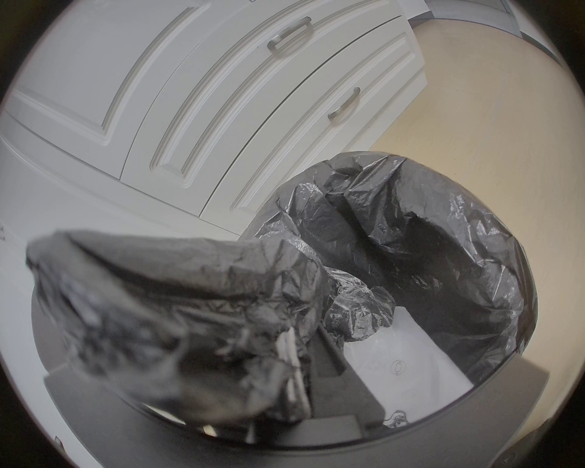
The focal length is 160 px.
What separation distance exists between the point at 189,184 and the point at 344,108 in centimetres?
36.7

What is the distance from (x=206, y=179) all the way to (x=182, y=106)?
0.14 metres

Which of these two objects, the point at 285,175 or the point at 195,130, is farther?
the point at 285,175

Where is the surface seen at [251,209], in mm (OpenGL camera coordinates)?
(-96, 59, -362)

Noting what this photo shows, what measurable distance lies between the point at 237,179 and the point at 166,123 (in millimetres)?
172

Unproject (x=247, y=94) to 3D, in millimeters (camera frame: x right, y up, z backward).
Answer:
(-77, 240, -211)

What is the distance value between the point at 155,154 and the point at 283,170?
0.26 metres

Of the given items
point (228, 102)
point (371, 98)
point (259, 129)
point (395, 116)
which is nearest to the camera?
point (228, 102)

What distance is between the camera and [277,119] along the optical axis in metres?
0.26

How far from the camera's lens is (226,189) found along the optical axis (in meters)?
0.31

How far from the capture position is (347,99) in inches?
10.79

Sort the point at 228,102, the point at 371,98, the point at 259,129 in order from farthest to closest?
1. the point at 371,98
2. the point at 259,129
3. the point at 228,102

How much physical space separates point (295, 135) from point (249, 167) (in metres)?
0.12

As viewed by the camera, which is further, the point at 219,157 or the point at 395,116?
the point at 395,116

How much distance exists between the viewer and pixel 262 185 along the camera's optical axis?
337 millimetres

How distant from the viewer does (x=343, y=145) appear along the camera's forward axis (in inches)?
13.77

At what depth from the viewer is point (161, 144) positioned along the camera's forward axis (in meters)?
0.20

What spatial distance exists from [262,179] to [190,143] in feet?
0.52

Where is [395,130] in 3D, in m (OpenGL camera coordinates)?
(0.294, 0.296, -0.354)

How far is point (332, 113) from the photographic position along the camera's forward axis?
0.29m

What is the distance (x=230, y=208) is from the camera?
0.34 m

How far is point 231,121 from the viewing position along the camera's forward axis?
23.1 cm
